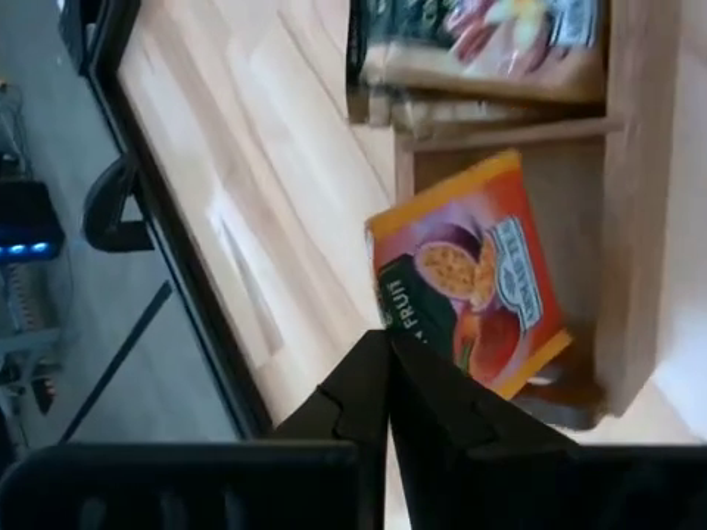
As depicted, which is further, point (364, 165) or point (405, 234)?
point (364, 165)

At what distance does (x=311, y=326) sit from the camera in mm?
289

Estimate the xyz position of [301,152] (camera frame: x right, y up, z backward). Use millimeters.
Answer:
(-30, 65, -275)

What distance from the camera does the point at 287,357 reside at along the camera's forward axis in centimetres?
30.8

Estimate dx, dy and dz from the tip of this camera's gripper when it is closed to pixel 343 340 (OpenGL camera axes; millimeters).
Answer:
(-14, -23, -163)

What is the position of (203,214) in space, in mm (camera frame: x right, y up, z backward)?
(-111, 38, -351)

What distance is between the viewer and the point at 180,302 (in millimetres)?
358

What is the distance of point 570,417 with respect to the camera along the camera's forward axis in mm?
128

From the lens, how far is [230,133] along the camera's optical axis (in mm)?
318

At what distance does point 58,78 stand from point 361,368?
3270mm

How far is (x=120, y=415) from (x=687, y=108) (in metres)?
3.079

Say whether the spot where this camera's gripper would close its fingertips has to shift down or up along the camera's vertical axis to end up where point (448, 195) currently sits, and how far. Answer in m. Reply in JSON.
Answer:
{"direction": "up", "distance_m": 0.038}

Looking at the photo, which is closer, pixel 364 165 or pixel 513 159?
pixel 513 159

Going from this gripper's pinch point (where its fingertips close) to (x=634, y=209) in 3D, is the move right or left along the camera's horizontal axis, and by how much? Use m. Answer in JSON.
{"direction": "right", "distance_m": 0.065}

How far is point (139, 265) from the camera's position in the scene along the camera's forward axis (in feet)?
7.429

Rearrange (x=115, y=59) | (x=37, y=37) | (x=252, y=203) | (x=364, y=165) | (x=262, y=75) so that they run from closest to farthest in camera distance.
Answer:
(x=364, y=165) < (x=262, y=75) < (x=252, y=203) < (x=115, y=59) < (x=37, y=37)

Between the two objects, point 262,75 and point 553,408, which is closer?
point 553,408

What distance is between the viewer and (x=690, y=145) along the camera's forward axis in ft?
0.505

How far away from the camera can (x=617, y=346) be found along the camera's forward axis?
13.1 cm

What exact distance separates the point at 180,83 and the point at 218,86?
0.168 ft

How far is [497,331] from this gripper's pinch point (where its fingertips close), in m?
0.034

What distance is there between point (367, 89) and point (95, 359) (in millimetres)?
3137

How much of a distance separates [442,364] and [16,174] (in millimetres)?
4034

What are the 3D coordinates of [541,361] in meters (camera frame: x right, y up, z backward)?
(0.054, -0.028, -0.137)

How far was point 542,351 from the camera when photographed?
0.137 meters

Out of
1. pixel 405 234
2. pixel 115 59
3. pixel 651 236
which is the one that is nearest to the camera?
pixel 405 234

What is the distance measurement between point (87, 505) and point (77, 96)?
3044mm
